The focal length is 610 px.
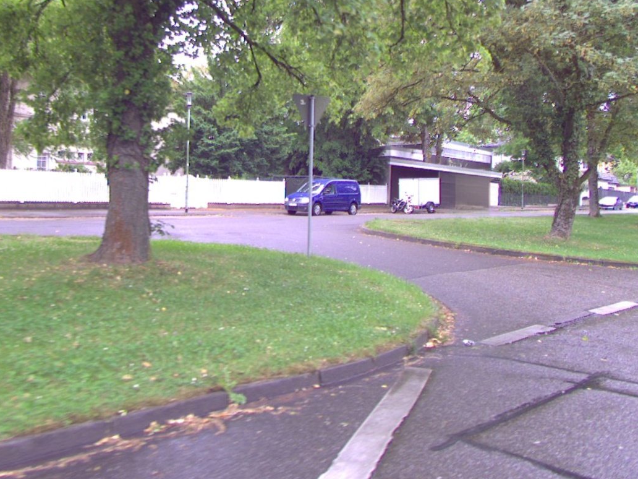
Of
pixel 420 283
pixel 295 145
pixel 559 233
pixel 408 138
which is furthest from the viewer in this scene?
pixel 408 138

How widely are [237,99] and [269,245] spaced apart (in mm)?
2968

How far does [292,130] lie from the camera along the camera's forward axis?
136 ft

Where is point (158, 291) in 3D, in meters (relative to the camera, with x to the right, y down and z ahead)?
(-1.96, 0.61, 7.34)

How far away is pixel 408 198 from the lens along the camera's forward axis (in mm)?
37035

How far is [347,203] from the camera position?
105 ft

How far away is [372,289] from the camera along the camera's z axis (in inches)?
351

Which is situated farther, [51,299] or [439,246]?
[439,246]

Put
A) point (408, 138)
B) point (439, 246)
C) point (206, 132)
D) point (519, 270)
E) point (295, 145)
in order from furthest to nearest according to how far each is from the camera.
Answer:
point (408, 138)
point (295, 145)
point (206, 132)
point (439, 246)
point (519, 270)

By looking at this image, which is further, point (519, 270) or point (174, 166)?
point (174, 166)

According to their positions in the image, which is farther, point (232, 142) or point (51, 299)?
point (232, 142)

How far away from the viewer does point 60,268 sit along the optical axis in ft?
25.0

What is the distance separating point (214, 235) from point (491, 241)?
7.31m

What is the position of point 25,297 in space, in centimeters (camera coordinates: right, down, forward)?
(-320, 62, 636)

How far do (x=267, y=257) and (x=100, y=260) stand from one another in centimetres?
349

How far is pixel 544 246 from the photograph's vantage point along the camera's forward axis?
1653cm

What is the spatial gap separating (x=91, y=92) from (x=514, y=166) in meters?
70.7

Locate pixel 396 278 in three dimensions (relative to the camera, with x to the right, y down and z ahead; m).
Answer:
(1.18, 0.58, 10.00)

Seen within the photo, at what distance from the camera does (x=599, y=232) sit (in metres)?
23.7

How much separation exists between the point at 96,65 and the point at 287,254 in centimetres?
499

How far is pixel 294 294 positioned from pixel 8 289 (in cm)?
350

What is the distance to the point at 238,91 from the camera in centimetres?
1230

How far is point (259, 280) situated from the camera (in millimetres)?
8849
